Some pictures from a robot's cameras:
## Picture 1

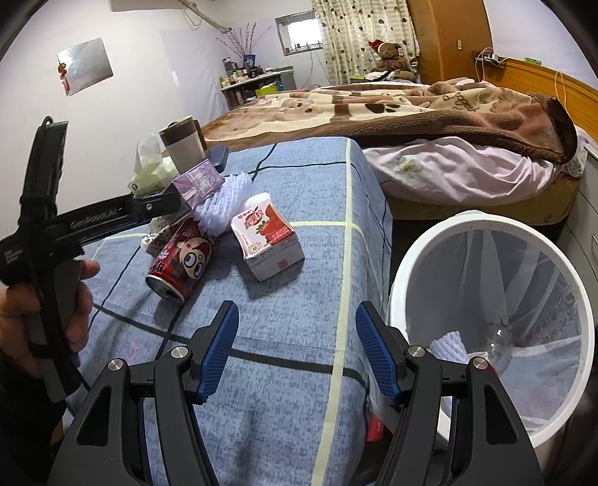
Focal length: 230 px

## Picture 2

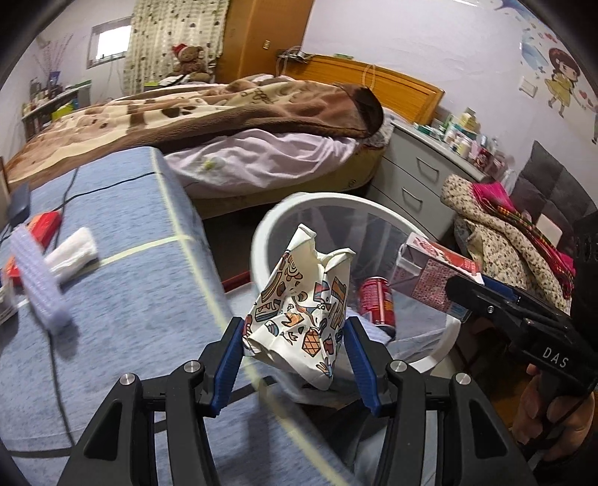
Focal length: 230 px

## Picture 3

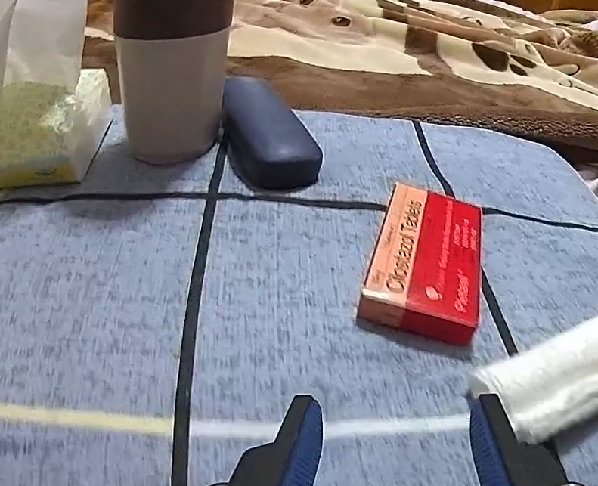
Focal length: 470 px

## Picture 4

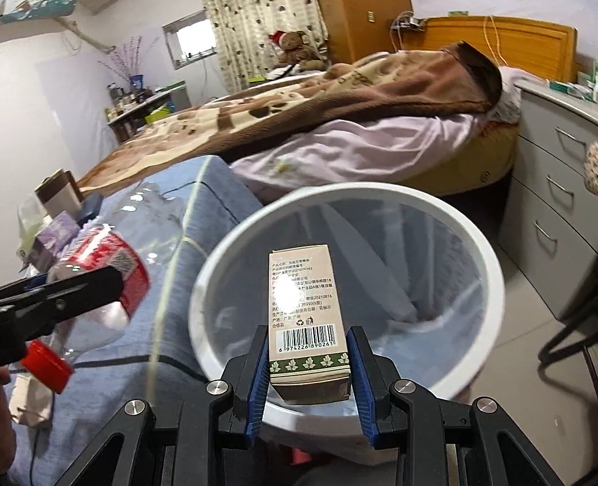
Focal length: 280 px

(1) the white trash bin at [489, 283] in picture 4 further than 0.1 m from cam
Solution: Yes
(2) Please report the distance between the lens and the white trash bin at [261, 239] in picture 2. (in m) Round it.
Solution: 0.22
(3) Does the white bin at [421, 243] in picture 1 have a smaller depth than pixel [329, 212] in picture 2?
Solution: Yes
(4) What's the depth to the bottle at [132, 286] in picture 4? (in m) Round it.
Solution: 0.14
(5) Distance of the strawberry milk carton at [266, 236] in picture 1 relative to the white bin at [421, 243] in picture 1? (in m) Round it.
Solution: 0.15
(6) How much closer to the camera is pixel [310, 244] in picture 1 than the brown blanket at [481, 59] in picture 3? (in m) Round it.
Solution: 0.56
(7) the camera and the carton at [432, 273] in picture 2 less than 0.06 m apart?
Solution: No
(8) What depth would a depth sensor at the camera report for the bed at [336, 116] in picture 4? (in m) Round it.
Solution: 0.63
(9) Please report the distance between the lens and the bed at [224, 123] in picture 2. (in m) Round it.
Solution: 0.50
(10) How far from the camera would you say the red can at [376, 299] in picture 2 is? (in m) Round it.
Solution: 0.30
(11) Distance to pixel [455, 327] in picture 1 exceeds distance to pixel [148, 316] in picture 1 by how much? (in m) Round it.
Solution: 0.03
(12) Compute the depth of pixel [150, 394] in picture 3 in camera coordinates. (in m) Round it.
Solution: 0.19
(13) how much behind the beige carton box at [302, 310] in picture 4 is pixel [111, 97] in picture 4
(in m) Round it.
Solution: 1.93
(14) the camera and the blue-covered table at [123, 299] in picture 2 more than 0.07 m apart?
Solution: Yes
